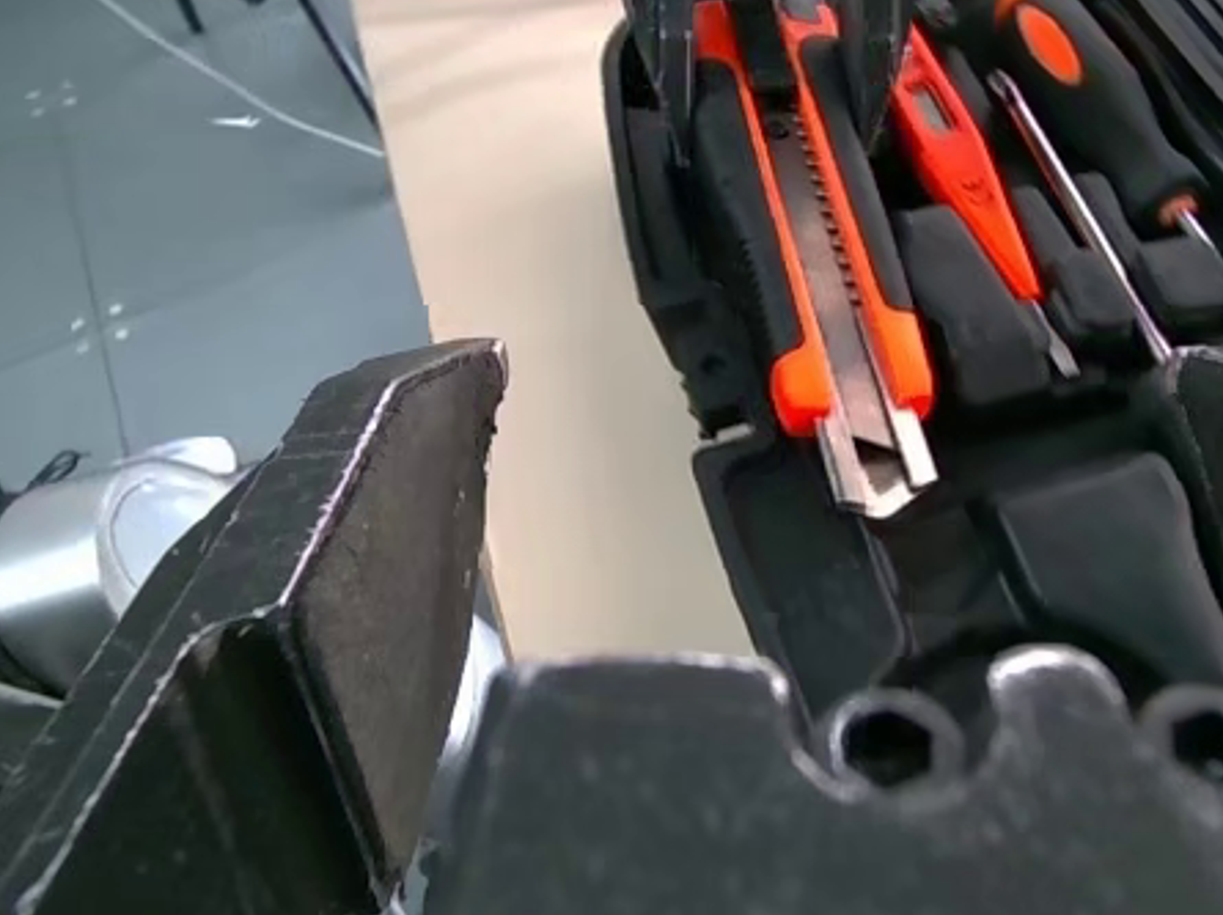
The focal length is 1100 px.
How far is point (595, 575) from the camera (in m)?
0.215
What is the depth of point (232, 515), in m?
0.065
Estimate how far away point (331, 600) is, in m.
0.063
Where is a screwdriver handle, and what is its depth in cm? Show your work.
Position in the image: (1075, 75)
Endpoints: (1047, 133), (1136, 73)
Span in pixels = sqrt((1136 - 1047)**2 + (133 - 73)**2) = 107 px
Actual span ~ 2.5 cm
Distance from the camera = focal length * actual span / span in pixels = 1100 * 2.5 / 107 = 25.7 cm
